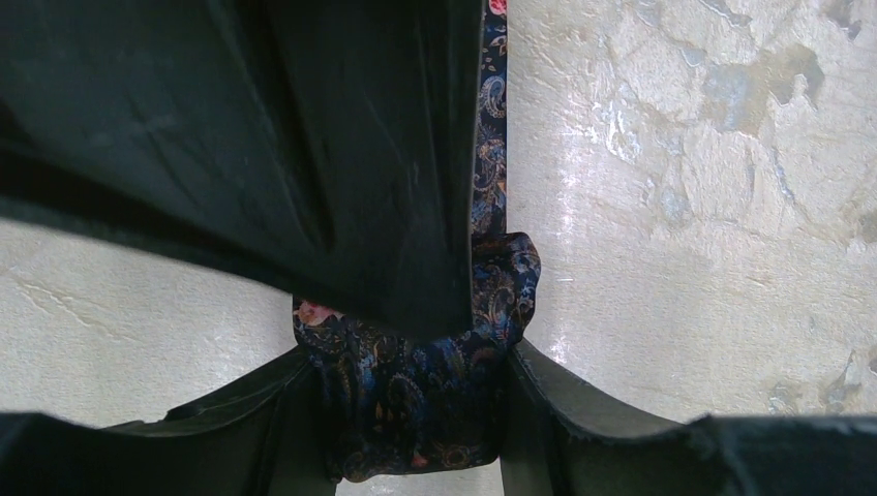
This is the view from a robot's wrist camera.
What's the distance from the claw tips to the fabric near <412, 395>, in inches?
1.5 inches

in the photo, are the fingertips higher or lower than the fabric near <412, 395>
higher

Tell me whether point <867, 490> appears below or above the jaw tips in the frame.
below

